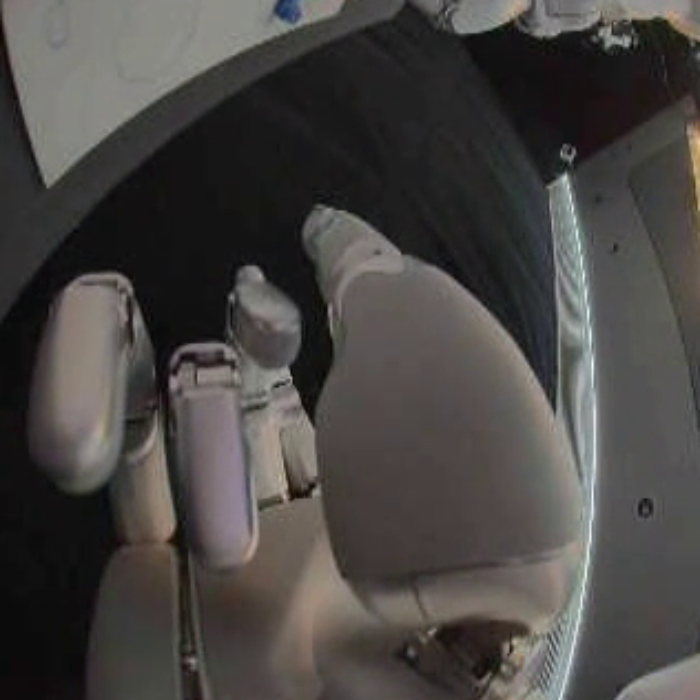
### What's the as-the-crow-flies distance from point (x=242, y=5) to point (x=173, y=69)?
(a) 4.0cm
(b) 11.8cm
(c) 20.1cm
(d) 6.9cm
(d) 6.9cm

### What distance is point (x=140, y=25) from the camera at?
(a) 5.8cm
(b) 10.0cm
(b) 10.0cm

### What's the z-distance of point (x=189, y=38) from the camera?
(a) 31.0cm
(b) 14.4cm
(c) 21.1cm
(b) 14.4cm

